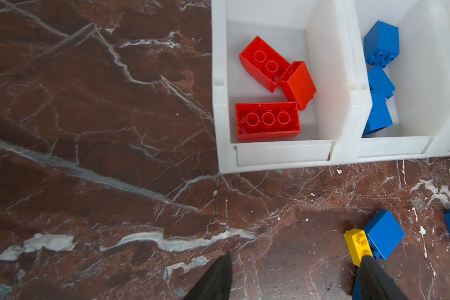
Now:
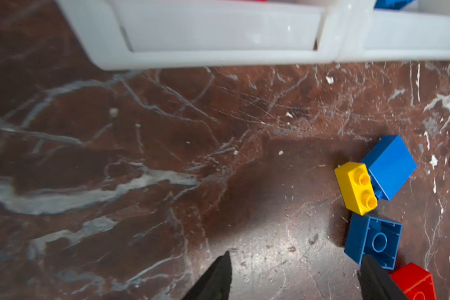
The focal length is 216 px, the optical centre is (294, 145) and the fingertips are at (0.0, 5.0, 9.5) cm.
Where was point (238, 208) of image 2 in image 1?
[278, 257]
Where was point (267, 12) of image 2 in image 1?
[302, 145]
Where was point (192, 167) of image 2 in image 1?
[253, 227]
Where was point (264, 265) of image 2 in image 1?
out of view
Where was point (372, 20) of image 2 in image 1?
[361, 144]
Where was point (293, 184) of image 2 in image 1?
[314, 243]
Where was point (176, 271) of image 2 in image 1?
[238, 299]
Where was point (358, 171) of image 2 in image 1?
[359, 235]
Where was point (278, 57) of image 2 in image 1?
[307, 164]
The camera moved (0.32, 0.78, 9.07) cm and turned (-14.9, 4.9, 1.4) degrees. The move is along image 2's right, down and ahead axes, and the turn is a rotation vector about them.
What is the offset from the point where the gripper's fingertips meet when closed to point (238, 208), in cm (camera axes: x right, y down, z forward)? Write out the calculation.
Same point in image 1: (278, 257)
Lens distortion: small
Without the rotation = (278, 257) rotated by (14.9, -4.9, -1.4) degrees = (263, 194)
Disparity in x = 263 − 238 = 25 px
Pixels from centre = 263 − 294 = -31 px
Depth = (focal length × move right − pixels from centre × move ahead) ÷ disparity = (216 × 0.32 − (-31) × 9.07) ÷ 25 = (69.12 − (-281.17)) ÷ 25 = 350.29 ÷ 25 = 14.0 cm
Right of the camera ≈ -3.7 cm
Down from the camera ≈ 3.8 cm
From the fingertips = (right, down, depth) − fingertips = (-3.7, 3.8, 14.0) − (0.0, 5.0, 9.5) = (-3.7, -1.2, 4.5) cm
Would closing now pinch that exact spot? no
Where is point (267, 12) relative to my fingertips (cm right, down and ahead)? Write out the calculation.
Same point in image 1: (302, 145)
Lens distortion: small, but non-square pixels can throw off triangulation
Estimated depth ≈ 10.3 cm
Right of the camera ≈ -1.3 cm
Down from the camera ≈ -5.9 cm
From the fingertips = (right, down, depth) − fingertips = (-1.3, -5.9, 10.3) − (0.0, 5.0, 9.5) = (-1.3, -10.9, 0.8) cm
Would closing now pinch that exact spot? no
